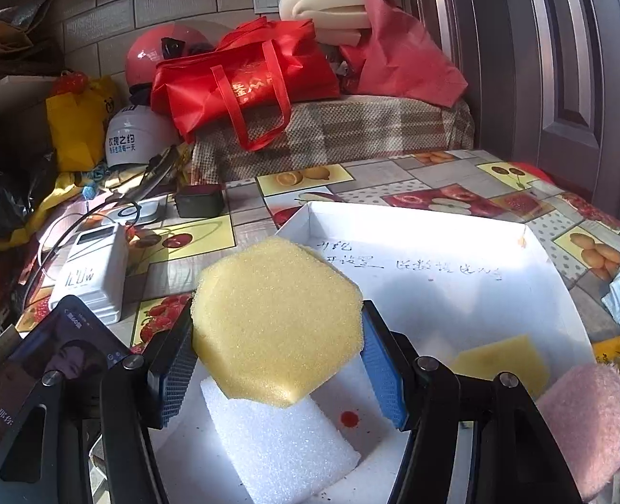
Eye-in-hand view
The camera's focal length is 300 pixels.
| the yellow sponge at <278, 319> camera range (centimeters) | 9.8 |
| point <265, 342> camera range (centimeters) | 9.2 |
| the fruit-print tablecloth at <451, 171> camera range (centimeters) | 49.7 |
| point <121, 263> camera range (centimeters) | 27.5 |
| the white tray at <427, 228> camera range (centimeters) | 28.1 |
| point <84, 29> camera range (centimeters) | 52.8 |
